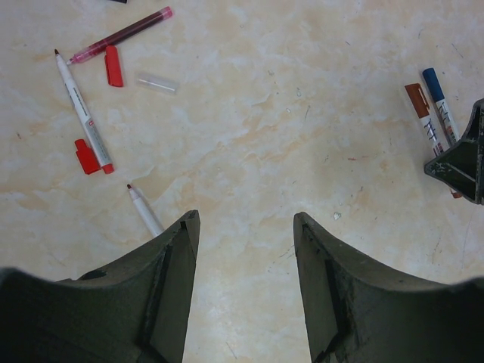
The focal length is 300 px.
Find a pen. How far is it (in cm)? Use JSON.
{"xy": [100, 150], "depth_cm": 28.5}
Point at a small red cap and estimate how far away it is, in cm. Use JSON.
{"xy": [111, 60], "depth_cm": 29.5}
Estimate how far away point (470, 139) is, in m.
0.270
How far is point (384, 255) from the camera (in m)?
0.334
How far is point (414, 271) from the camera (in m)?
0.338
